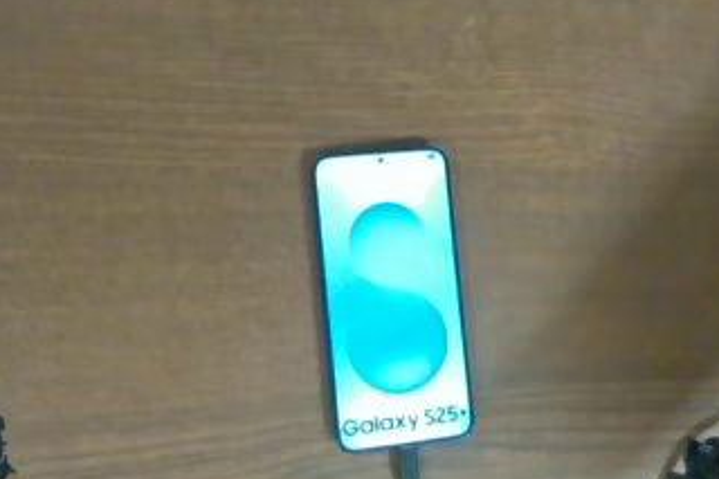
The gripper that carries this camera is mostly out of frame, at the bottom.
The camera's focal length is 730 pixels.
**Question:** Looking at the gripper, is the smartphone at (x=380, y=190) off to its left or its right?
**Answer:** Right

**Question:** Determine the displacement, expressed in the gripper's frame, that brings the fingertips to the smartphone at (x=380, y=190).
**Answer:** Right 15mm, down 91mm and forward 291mm

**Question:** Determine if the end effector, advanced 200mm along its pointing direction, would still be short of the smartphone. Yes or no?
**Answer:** Yes

